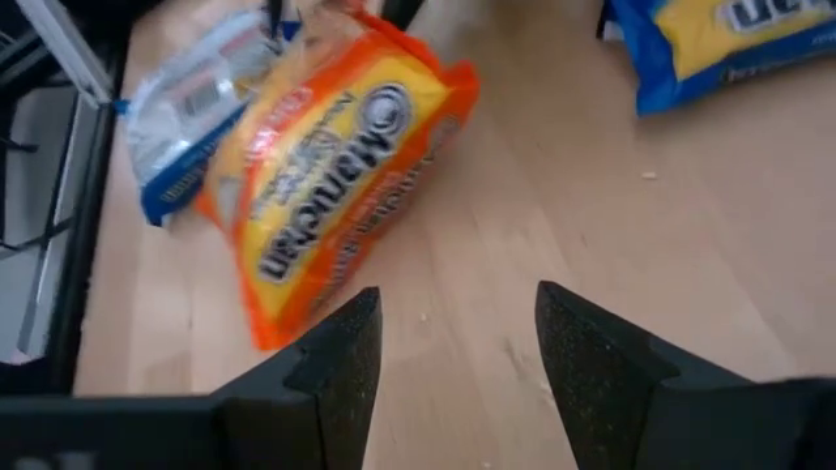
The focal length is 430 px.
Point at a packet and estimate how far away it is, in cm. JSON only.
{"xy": [361, 106], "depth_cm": 17.6}
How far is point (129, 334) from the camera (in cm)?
25.2
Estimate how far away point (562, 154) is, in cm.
18.4
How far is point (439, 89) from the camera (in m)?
0.170
